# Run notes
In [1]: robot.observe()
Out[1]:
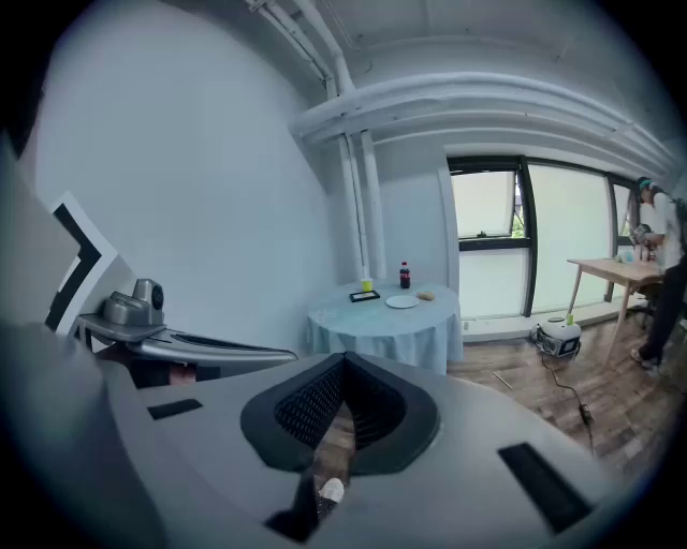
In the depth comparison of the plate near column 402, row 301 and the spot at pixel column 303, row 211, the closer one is the plate near column 402, row 301.
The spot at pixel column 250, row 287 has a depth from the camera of 72 cm.
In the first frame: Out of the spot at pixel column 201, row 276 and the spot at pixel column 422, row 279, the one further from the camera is the spot at pixel column 422, row 279.
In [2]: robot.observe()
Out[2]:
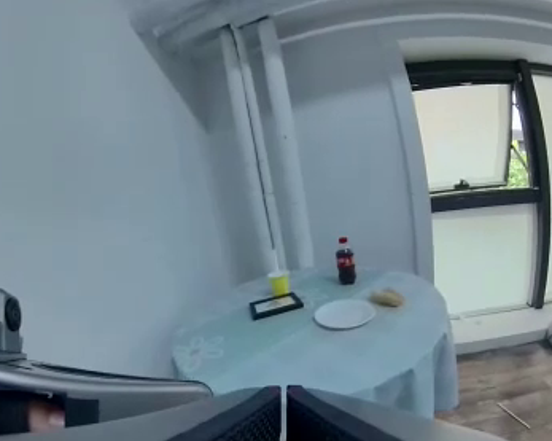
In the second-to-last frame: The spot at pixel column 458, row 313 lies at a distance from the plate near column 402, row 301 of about 26 cm.
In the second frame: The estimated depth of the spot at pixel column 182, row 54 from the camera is 126 cm.
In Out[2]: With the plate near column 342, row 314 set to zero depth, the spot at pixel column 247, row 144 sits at 57 cm.
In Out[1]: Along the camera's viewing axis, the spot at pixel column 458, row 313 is 59 cm out.
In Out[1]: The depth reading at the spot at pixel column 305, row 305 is 111 cm.
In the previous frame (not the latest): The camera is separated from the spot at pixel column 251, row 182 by 73 cm.
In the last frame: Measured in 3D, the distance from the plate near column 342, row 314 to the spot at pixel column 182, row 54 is 157 cm.
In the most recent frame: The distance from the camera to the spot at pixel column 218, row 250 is 128 cm.
